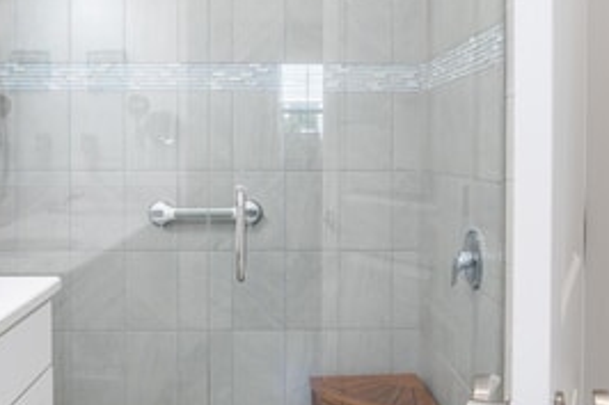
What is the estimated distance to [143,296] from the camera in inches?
74.0

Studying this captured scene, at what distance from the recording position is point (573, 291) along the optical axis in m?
0.85

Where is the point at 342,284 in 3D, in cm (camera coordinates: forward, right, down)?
(190, 11, 24)

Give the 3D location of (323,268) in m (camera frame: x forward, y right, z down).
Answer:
(1.90, 0.06, 0.20)

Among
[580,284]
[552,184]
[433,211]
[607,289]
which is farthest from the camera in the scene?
[433,211]

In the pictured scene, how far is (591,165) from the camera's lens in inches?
44.5

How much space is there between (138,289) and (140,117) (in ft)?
1.73

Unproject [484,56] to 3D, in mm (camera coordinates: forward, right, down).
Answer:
(1490, 447, -373)

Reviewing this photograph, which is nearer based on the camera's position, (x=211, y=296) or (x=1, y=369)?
(x=1, y=369)

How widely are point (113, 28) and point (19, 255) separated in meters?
0.73

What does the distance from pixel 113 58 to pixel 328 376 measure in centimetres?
118

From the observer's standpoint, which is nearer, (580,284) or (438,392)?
(580,284)

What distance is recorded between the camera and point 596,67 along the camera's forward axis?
3.66 feet

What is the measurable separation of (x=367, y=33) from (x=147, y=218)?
87 centimetres

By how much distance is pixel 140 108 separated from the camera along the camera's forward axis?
70.1 inches

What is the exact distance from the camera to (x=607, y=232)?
3.74 ft

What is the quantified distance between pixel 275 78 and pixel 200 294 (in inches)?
27.7

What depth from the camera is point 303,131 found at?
1.82m

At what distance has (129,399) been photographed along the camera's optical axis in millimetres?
1910

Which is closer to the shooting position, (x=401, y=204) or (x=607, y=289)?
(x=607, y=289)

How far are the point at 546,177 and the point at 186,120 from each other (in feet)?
4.48

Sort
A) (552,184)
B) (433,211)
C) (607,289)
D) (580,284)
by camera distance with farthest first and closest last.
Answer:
(433,211)
(607,289)
(580,284)
(552,184)

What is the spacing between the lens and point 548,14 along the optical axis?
0.56 meters
